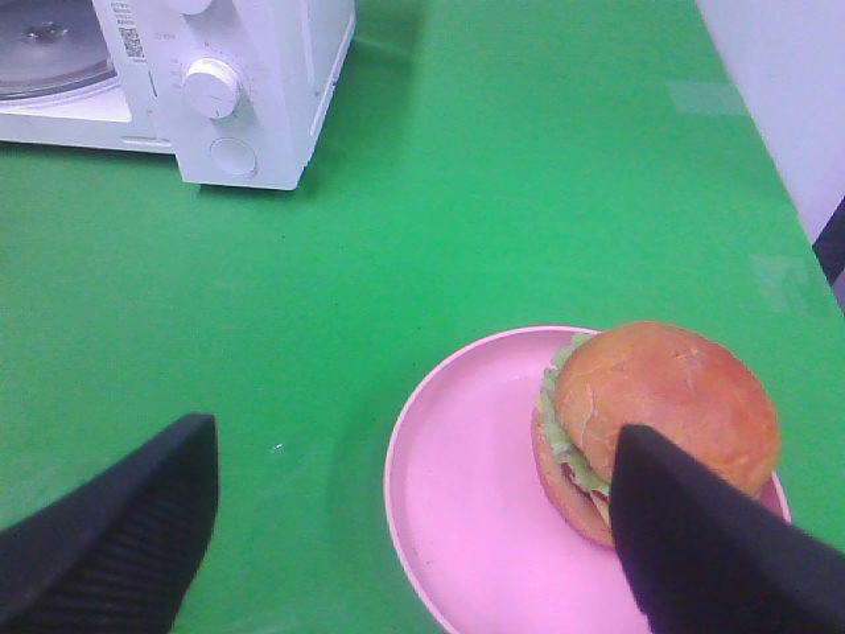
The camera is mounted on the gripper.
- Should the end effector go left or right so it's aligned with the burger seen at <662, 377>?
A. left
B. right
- B.
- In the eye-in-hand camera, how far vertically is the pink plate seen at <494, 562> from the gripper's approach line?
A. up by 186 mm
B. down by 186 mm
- B.
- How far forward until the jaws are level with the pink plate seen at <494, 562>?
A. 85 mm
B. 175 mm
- B.
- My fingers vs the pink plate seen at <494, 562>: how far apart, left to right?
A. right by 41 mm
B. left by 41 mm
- A.
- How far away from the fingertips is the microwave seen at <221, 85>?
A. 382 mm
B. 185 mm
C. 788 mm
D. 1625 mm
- A.
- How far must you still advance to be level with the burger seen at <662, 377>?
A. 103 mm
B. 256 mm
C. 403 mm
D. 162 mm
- D.
